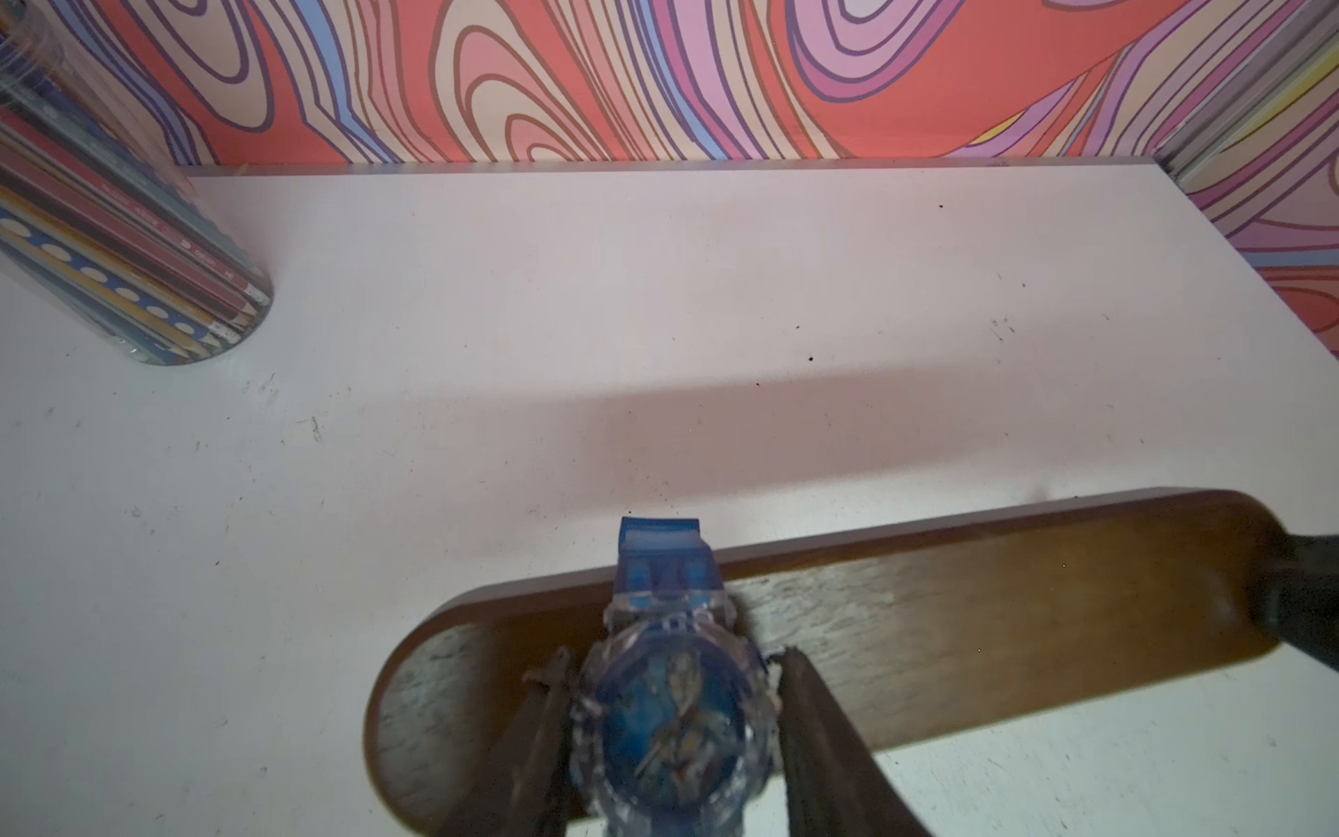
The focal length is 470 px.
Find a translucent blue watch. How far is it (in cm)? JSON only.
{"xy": [676, 707], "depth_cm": 8.1}
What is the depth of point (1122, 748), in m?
0.250
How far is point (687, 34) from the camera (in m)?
0.370
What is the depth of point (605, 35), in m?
0.360
